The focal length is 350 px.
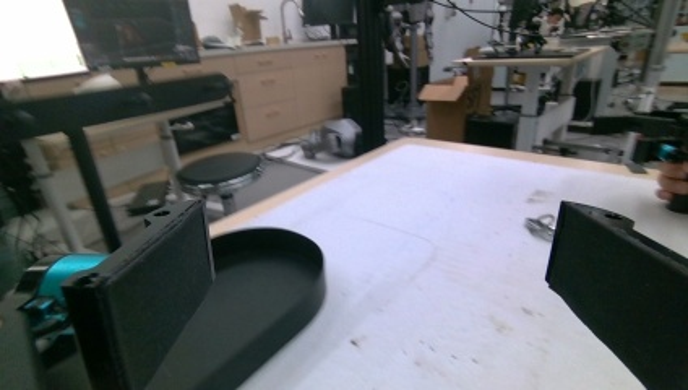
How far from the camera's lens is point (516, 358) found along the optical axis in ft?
0.822

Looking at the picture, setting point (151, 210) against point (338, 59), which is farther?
point (338, 59)

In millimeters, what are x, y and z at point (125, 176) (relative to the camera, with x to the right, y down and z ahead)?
(-1084, -91, 1737)

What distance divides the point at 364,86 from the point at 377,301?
134.1 cm

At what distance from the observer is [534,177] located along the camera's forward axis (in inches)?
21.33

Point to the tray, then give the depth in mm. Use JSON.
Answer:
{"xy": [276, 281], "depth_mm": 348}

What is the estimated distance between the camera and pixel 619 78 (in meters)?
3.290

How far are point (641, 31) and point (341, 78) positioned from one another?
244.2cm

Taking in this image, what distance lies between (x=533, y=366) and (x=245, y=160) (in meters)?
1.251

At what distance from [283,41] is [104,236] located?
3492 mm

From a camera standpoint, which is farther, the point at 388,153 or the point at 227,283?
the point at 388,153

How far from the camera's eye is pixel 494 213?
44.7cm

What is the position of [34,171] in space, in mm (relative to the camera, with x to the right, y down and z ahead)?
(-1238, -93, 1398)

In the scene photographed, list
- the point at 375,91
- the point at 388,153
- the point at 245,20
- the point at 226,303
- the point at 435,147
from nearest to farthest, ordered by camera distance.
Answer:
the point at 226,303, the point at 388,153, the point at 435,147, the point at 375,91, the point at 245,20

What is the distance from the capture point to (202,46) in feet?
8.867

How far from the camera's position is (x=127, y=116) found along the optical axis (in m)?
0.263

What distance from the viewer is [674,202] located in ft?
1.369

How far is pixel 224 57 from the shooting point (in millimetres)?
2677
